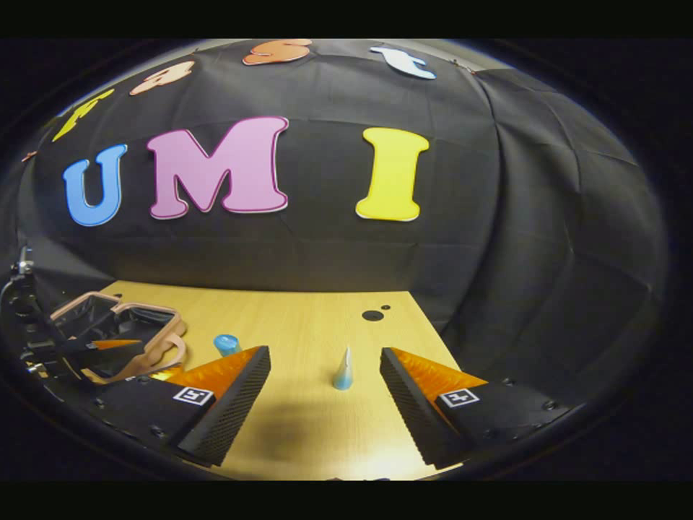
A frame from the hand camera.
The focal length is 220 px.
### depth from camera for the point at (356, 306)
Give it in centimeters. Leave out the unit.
57.1

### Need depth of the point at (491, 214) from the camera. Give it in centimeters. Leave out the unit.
54.9

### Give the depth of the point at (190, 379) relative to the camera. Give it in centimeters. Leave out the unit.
7.1

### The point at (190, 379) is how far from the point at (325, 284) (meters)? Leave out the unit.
0.550

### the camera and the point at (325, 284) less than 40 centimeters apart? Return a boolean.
False

